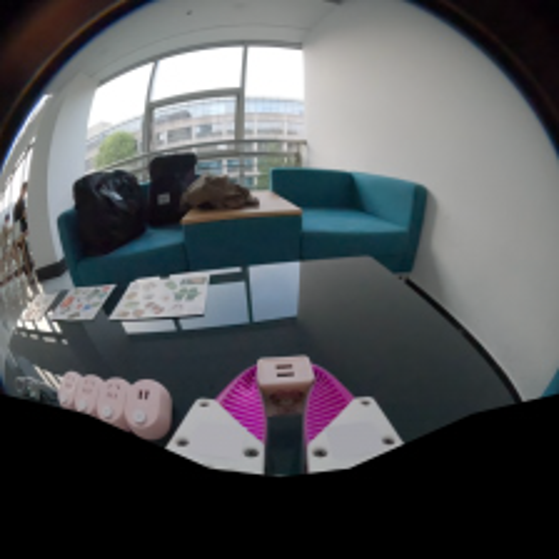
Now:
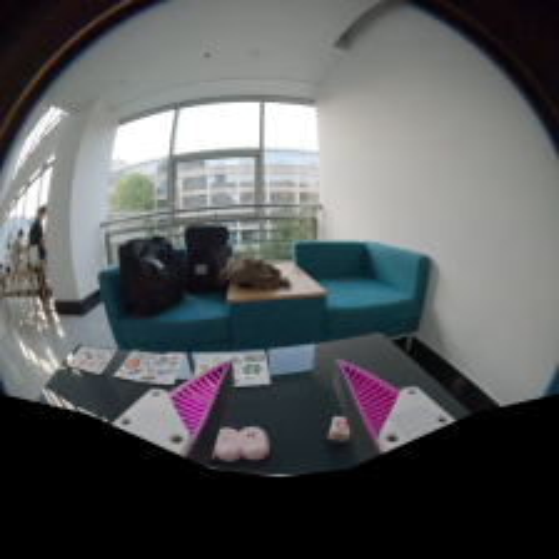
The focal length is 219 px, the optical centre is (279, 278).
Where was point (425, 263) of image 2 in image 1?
[421, 193]
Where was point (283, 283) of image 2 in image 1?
[250, 202]
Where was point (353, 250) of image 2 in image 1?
[337, 179]
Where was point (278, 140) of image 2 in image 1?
[261, 80]
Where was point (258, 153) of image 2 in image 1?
[239, 92]
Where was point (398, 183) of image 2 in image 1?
[389, 112]
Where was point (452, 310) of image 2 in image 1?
[454, 250]
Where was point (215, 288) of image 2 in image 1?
[178, 216]
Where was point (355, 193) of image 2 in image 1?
[342, 125]
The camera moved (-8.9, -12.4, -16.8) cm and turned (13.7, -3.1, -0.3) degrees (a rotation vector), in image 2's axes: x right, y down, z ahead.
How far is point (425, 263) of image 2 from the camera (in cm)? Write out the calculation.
Same point in image 1: (421, 193)
Lens distortion: too large to triangulate
Depth ≈ 108.9 cm
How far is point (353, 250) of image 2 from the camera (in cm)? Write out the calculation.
Same point in image 1: (337, 179)
Lens distortion: too large to triangulate
Depth ≈ 165.8 cm
